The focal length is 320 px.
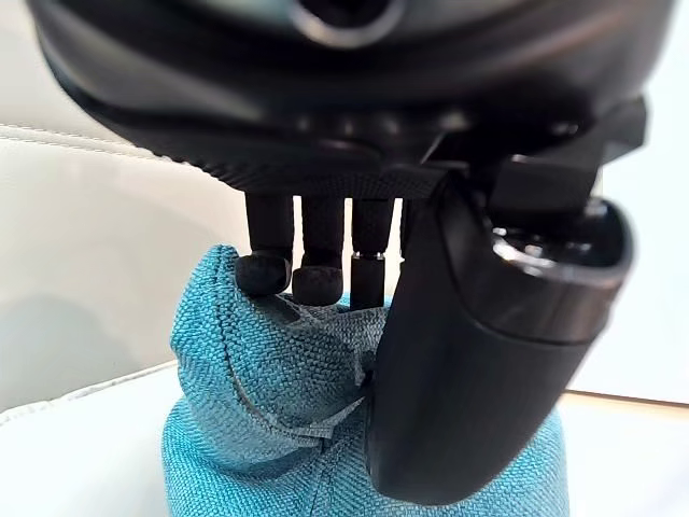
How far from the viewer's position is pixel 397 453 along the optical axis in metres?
0.066

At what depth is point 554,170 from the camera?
0.159 ft

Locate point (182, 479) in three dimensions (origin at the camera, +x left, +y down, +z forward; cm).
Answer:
(5.4, 6.2, 9.8)

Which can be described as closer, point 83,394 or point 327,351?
point 327,351

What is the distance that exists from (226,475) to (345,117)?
10.2 cm

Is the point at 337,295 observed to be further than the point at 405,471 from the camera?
Yes

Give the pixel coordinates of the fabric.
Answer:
(283, 366)

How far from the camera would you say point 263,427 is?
75 millimetres

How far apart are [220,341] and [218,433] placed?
0.083ft

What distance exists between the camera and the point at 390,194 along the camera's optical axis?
0.239 ft

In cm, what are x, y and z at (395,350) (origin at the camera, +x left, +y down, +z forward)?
(-0.7, 1.5, 6.3)

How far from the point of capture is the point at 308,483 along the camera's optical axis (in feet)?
0.306

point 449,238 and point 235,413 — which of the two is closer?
point 449,238

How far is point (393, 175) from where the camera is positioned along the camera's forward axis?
0.199ft

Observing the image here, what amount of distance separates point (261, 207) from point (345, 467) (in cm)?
8.3

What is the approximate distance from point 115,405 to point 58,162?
17.7 centimetres

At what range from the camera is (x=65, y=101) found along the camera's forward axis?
0.745 ft

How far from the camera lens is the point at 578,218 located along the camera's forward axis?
51 mm
